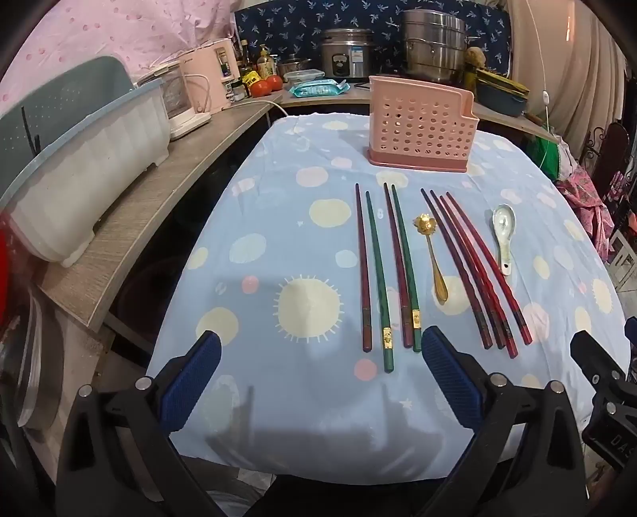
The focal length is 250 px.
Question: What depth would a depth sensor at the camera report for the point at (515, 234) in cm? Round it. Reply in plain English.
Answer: The point at (515, 234) is at a depth of 26 centimetres.

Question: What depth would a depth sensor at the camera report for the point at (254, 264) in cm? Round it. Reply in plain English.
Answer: The point at (254, 264) is at a depth of 26 centimetres.

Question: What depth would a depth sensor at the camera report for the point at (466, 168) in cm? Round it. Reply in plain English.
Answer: The point at (466, 168) is at a depth of 37 centimetres.

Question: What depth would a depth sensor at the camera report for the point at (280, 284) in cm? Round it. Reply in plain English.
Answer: The point at (280, 284) is at a depth of 24 centimetres.

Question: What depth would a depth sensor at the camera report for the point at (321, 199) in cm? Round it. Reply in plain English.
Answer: The point at (321, 199) is at a depth of 33 centimetres.

